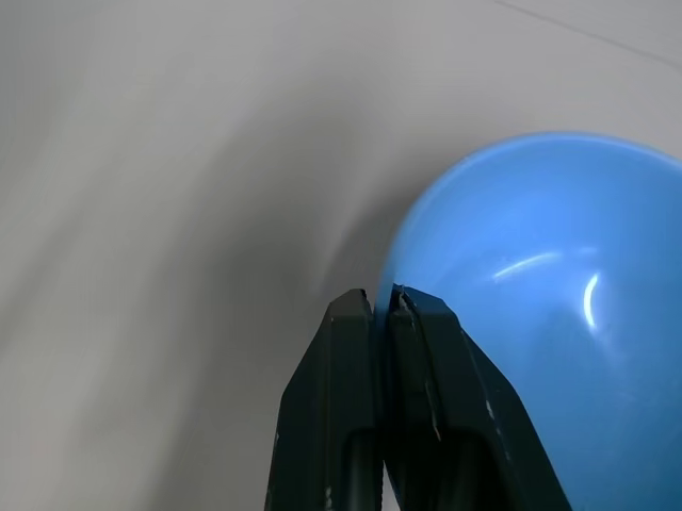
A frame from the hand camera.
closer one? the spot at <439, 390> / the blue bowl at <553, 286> The spot at <439, 390>, it seems.
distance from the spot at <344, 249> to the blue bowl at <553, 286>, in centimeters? Estimated: 7.5 cm.
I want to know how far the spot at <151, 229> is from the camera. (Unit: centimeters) Approximately 15.6 cm.
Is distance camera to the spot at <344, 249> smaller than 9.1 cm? No
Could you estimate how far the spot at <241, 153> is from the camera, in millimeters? 174 mm.
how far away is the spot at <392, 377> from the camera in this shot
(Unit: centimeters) It's roughly 7.1 cm from the lens.
